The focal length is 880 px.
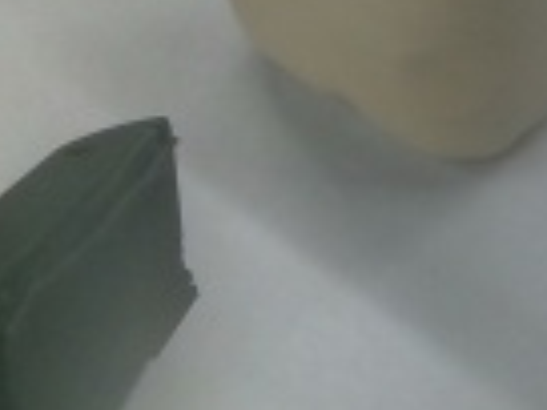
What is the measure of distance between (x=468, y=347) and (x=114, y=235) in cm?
9.8

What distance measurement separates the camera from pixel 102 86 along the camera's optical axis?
217mm

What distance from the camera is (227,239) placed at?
0.616 feet

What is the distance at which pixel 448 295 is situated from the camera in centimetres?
17.1

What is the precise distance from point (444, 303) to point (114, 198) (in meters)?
0.099

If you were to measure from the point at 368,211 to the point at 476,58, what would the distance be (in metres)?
0.048

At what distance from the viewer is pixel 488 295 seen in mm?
169

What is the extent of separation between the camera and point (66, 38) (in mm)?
228

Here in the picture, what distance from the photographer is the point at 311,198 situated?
0.189m

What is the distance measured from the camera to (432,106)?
16.3cm

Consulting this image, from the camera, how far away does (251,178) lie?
0.195 m

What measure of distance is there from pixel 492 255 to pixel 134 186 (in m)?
0.103

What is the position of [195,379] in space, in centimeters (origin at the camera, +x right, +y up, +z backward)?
(-1.3, -3.2, -17.3)

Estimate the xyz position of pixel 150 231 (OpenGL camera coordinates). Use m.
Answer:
(-0.012, -0.002, -0.092)

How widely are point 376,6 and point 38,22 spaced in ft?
0.378

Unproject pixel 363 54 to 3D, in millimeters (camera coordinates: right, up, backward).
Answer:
(17, 28, -162)

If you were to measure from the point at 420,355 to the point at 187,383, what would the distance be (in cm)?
4.4

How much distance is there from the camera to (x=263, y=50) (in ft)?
0.656
